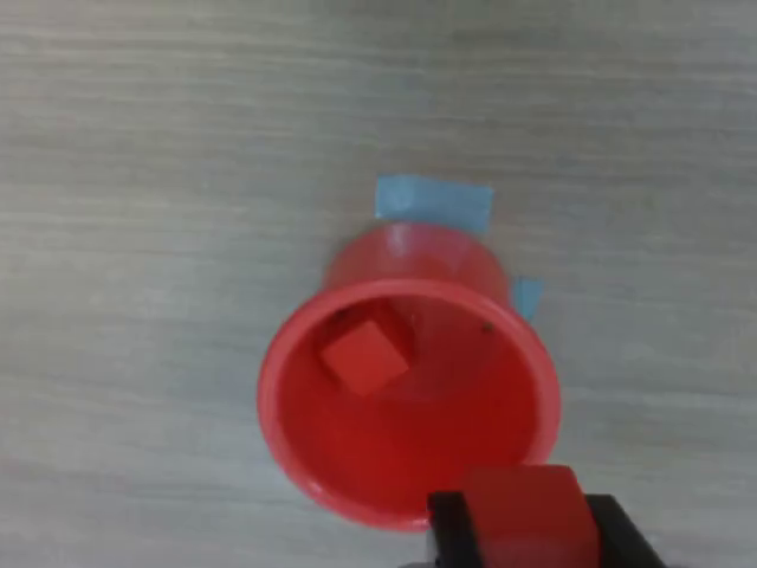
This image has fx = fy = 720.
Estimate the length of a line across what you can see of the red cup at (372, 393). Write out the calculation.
Physical span ~ 9.0 cm
Endpoints: (271, 450), (515, 313)
Span in the image = sqrt((515 - 271)**2 + (450 - 313)**2) = 280 px
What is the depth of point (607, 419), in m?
0.307
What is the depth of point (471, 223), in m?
0.276
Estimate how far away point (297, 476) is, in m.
0.238
